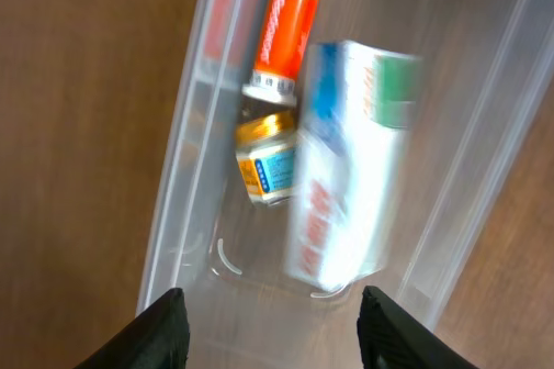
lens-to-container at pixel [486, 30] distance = 0.219 m
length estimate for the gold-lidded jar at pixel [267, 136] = 0.052 m
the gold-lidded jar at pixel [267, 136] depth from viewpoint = 0.204 m
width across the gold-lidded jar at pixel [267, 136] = 0.034 m
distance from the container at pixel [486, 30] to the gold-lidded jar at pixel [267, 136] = 0.153 m
